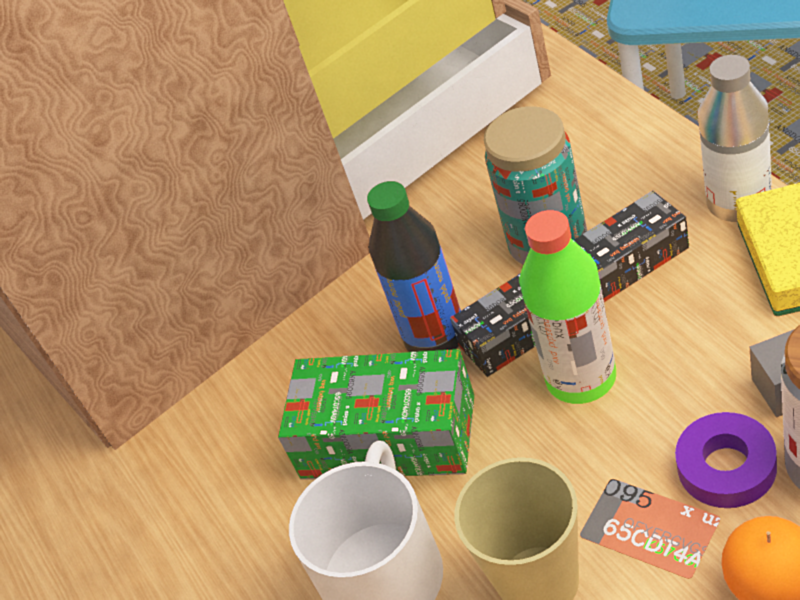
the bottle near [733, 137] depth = 1.02m
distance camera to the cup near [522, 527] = 0.91m
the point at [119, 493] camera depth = 1.06m
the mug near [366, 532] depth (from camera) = 0.97m
